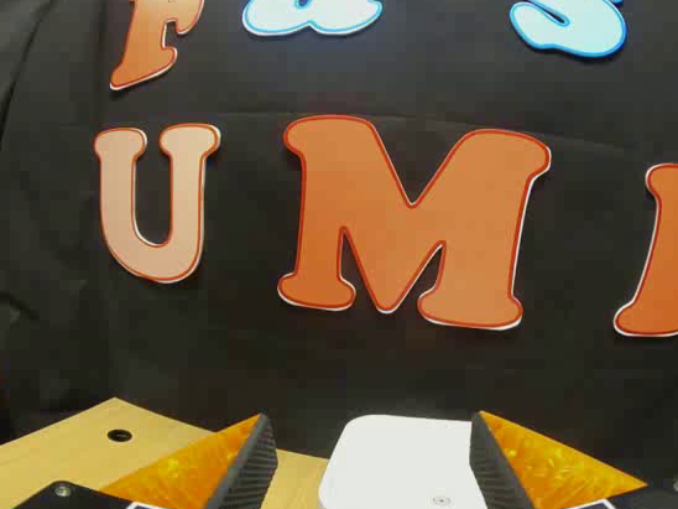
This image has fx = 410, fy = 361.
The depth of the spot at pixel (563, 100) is 439 millimeters.
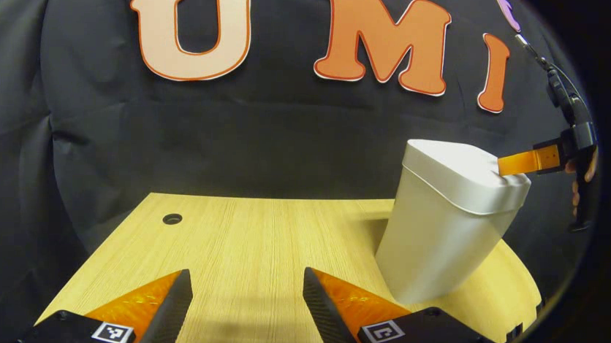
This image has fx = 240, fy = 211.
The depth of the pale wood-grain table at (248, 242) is 536 millimeters.
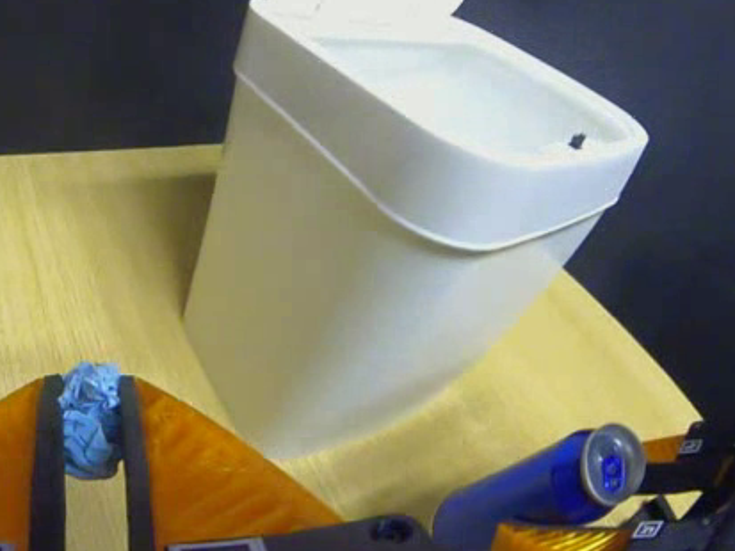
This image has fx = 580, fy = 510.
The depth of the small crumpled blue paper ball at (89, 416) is 116 millimeters.
